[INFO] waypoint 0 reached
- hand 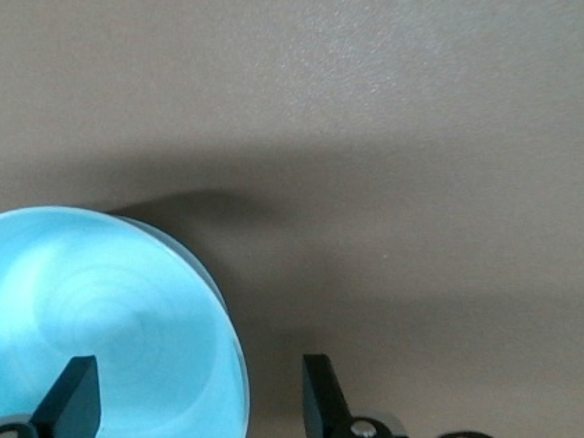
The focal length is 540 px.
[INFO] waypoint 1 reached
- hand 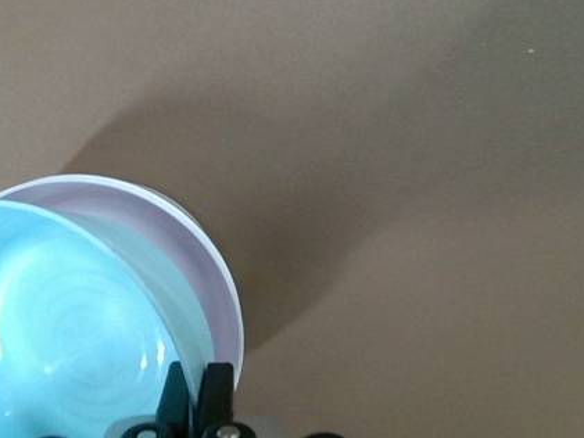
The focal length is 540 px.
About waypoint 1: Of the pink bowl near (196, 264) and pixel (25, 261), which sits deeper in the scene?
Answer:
pink bowl near (196, 264)
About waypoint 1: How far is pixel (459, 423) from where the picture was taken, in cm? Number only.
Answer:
26.5
